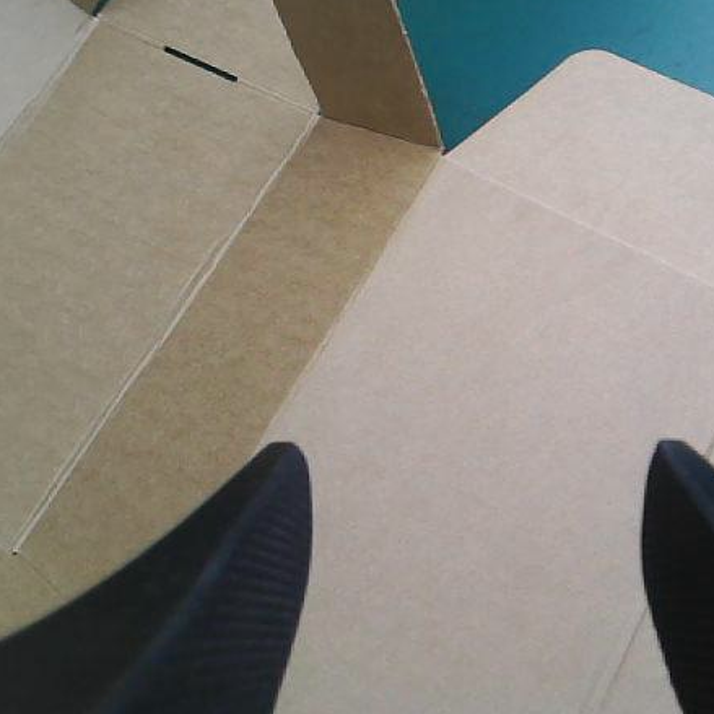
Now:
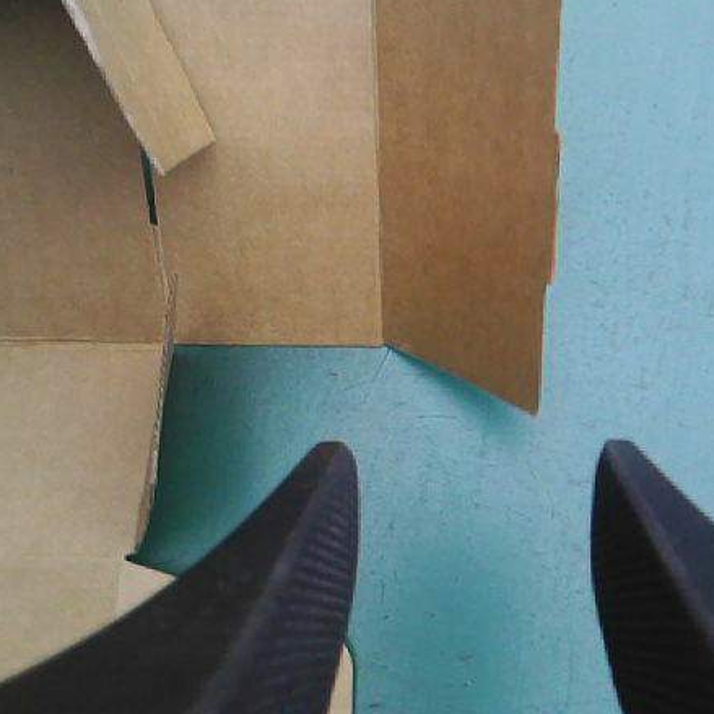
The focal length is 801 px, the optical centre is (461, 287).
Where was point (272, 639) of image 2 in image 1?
on the gripper
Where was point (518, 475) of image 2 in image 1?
out of view
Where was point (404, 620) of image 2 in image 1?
out of view
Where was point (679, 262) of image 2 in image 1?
out of view
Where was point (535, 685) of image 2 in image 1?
out of view
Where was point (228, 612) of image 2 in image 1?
on the gripper
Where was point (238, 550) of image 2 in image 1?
on the gripper
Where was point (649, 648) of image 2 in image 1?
on the gripper
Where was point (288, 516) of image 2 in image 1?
on the gripper
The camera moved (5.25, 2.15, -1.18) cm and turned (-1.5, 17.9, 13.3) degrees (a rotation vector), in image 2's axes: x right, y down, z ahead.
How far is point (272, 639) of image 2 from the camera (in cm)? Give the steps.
In image 1: it moves with the camera, so can't triangulate
Depth ≈ 7.6 cm
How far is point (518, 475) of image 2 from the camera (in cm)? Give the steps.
In image 1: out of view, so can't triangulate
Depth ≈ 37.6 cm
